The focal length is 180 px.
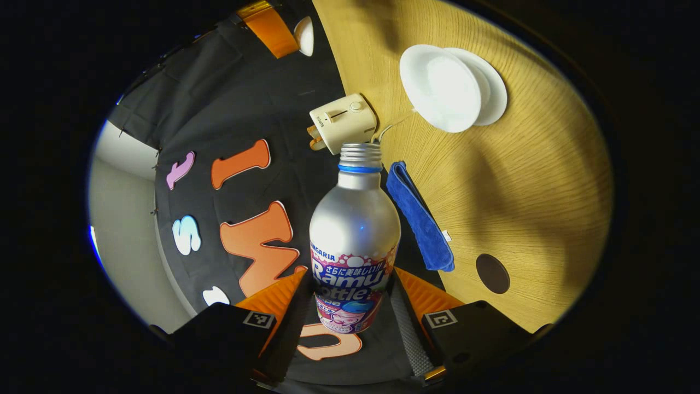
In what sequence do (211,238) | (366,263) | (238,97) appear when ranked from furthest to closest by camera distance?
1. (211,238)
2. (238,97)
3. (366,263)

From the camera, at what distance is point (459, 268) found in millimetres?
306

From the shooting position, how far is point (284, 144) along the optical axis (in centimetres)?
55.1

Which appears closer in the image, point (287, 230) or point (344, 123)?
point (344, 123)

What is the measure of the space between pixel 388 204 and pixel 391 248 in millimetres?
30

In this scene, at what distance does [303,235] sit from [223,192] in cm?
39.5

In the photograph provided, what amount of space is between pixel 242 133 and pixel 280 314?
2.198ft

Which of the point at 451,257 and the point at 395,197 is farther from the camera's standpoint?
the point at 395,197

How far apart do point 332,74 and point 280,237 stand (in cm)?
67.4

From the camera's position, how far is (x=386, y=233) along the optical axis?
9.7cm

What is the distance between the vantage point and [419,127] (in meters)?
0.224

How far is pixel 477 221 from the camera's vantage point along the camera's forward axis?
0.193 metres

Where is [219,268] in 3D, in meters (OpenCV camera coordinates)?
(-0.533, 0.317, 0.520)

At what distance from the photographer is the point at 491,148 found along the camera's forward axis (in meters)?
0.114

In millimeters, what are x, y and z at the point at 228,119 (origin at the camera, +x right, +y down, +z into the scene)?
(-464, -356, 485)

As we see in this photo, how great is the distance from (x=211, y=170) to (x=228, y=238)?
1.044 ft

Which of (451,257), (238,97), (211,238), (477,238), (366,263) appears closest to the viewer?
(366,263)

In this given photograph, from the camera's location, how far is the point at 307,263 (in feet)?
1.648

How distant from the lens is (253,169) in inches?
22.11

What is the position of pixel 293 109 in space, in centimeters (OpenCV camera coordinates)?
(-19.2, -36.2, 51.0)

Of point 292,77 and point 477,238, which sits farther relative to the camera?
point 292,77

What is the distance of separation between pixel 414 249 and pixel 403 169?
281 mm

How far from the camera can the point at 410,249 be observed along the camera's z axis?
491 millimetres
